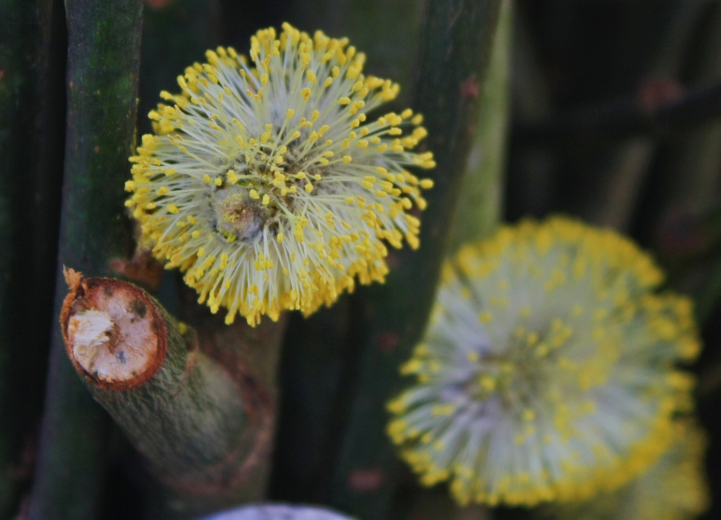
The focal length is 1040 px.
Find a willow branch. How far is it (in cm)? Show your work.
Location: (168, 391)
Edge pixels: (67, 274), (251, 486)
Apparent span = sqrt((251 - 67)^2 + (486 - 274)^2) = 281 px
Actual span ≈ 2.1 cm
Distance from the camera = focal length * actual span / apparent span = 1040 * 2.1 / 281 = 7.8 cm
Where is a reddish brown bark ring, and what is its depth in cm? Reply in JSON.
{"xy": [100, 303], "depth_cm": 7.1}
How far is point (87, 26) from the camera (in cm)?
7.2
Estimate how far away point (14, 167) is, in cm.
8.1
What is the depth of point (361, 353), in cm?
9.8
